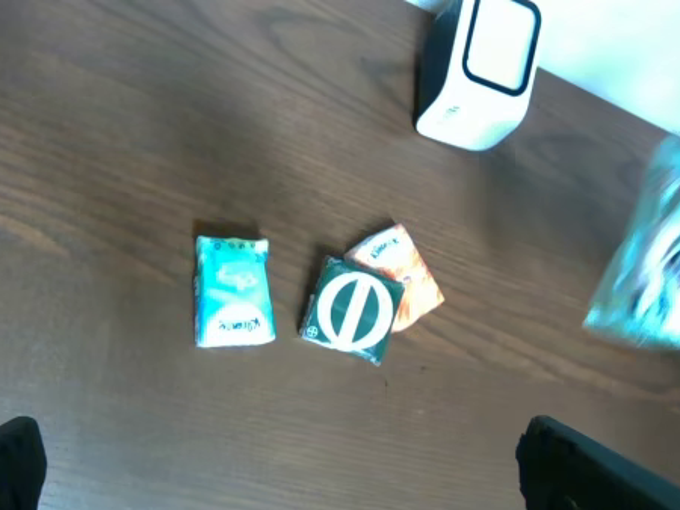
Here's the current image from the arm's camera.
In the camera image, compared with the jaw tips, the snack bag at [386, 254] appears higher.
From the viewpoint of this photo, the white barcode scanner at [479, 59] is 42 cm away.
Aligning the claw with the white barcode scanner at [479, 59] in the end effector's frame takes 17 cm to the right and 5 cm up.
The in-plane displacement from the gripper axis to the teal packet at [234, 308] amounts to 3 cm to the left and 9 cm down.
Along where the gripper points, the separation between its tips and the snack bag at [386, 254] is 29 cm.
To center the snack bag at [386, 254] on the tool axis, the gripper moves 9 cm to the right and 9 cm down.
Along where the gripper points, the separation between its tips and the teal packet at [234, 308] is 21 cm.
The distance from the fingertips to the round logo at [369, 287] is 27 cm.
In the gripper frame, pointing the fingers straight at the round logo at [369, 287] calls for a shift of 7 cm to the right and 10 cm down.
